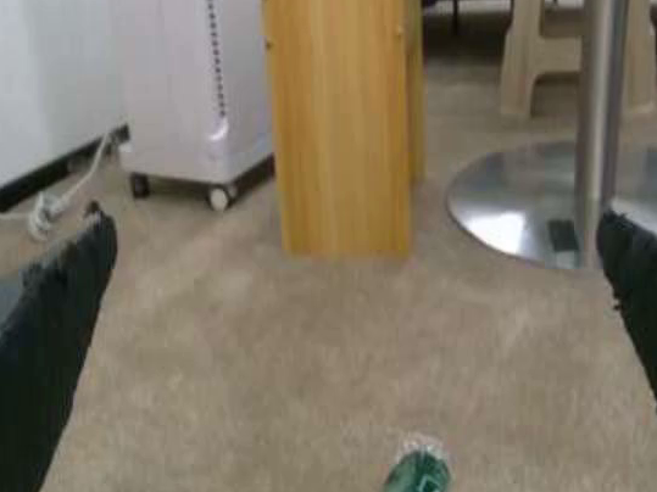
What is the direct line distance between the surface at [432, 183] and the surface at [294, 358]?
About 57.4 centimetres
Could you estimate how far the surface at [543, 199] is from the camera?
About 111.3 centimetres
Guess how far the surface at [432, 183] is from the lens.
About 127.4 centimetres
